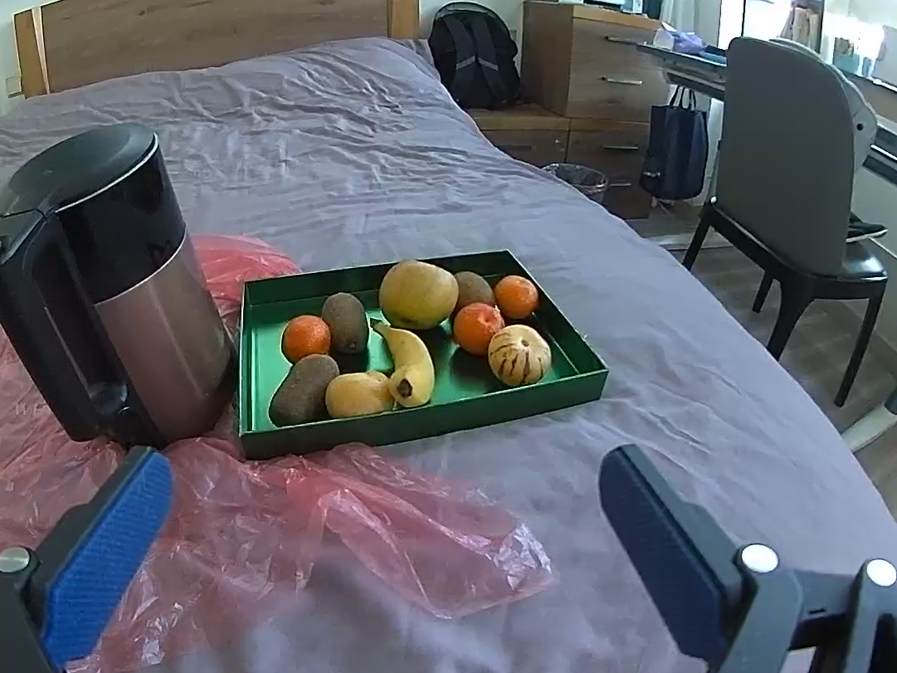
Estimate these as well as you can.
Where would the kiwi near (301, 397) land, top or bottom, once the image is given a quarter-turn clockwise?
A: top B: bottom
A
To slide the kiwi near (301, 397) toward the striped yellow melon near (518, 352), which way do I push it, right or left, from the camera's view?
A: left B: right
B
